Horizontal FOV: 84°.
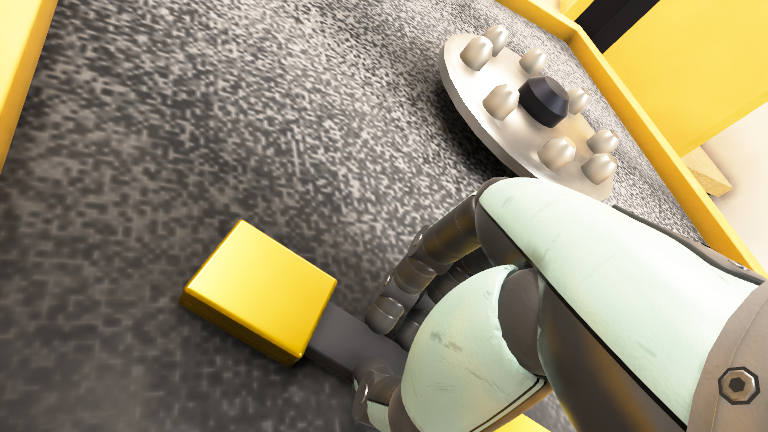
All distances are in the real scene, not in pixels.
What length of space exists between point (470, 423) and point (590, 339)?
42 millimetres

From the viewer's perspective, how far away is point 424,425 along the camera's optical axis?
102mm

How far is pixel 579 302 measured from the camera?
2.79 inches

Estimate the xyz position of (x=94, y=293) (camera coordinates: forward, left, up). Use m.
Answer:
(0.148, 0.100, -0.027)

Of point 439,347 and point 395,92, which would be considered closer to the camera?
point 439,347

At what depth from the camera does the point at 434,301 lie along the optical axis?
19.2 centimetres

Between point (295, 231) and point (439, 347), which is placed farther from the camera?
point (295, 231)

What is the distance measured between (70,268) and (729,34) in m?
1.740

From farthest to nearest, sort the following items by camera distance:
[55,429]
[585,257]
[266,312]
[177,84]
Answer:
[177,84] > [266,312] > [55,429] > [585,257]

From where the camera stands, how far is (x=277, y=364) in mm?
168

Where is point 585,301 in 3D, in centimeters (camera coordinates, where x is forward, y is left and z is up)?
(7.0, -3.3, -1.4)

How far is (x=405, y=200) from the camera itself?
10.53 inches

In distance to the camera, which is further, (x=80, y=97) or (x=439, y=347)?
(x=80, y=97)

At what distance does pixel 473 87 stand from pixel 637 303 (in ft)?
0.949

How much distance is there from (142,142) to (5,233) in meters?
0.064

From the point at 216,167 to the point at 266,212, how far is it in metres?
0.032

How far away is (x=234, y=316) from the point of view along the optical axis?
15.5 cm

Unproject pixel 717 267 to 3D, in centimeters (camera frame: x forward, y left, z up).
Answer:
(6.8, -5.3, -0.8)

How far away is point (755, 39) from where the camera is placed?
1251mm

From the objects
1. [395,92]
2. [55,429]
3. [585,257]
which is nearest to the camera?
[585,257]

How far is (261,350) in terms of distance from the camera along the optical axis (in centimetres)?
16.4

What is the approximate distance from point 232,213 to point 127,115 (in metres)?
0.065

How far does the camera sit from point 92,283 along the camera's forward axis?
0.490ft
